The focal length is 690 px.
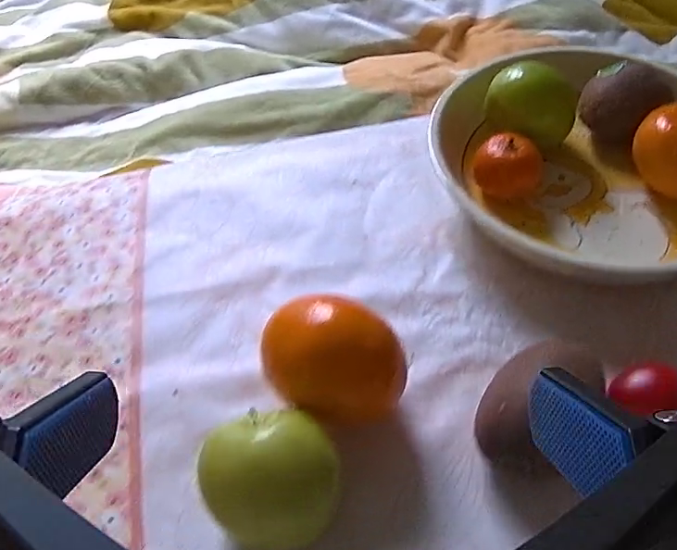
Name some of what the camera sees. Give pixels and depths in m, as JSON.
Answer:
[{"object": "small red fruit", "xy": [646, 388], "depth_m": 0.270}, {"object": "green apple", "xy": [269, 476], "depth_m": 0.239}, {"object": "brown kiwi", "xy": [510, 409], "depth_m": 0.261}, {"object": "orange", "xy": [334, 360], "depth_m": 0.266}]

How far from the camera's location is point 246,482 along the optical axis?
0.780 feet

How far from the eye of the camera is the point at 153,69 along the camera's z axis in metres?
0.836

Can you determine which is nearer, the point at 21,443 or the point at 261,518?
the point at 21,443

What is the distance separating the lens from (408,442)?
0.292m

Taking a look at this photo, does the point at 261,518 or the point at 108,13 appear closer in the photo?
the point at 261,518

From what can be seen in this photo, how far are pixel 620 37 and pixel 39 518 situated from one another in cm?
89.5

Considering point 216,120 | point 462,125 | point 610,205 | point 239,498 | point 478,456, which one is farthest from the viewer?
point 216,120

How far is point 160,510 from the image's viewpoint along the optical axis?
278mm

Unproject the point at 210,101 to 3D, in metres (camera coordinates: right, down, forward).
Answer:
(-0.148, -0.200, 0.775)

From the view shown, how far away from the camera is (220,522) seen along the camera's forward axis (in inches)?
9.52

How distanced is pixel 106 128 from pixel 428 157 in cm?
52.3

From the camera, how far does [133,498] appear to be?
0.282 meters

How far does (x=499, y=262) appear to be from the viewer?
1.168 feet

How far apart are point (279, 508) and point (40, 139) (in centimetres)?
71.2

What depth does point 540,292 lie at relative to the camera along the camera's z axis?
340 millimetres

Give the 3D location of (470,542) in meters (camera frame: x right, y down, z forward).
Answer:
(0.053, 0.107, 0.258)

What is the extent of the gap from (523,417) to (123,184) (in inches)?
11.56
